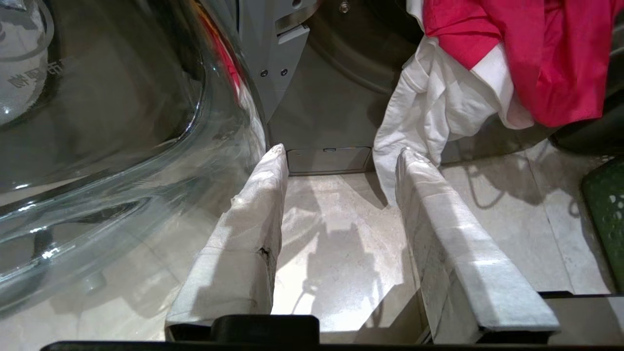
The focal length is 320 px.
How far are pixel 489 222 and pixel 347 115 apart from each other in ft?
1.588

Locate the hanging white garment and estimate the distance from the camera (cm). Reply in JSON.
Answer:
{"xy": [429, 107], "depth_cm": 32.4}

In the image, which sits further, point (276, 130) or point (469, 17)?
point (276, 130)

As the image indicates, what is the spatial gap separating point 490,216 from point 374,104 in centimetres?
47.6

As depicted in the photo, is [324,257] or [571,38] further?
[324,257]

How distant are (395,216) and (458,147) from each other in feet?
0.654

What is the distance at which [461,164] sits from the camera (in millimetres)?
766

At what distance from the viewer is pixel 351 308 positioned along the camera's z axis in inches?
25.46

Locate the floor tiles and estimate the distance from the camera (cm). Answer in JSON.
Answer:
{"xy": [336, 243], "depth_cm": 69.4}

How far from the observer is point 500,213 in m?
0.725

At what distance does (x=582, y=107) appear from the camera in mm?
320

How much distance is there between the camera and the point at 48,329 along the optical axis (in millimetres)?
625

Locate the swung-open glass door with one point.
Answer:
[121, 122]

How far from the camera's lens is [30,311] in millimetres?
637

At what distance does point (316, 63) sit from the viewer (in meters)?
0.342

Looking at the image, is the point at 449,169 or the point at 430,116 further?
the point at 449,169

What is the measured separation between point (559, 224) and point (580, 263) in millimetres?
91

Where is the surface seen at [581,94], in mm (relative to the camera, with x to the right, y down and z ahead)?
(275, -87, 315)

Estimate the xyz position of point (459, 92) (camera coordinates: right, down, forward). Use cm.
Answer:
(14.2, -8.3, 29.8)

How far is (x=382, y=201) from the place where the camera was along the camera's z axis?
0.728 metres
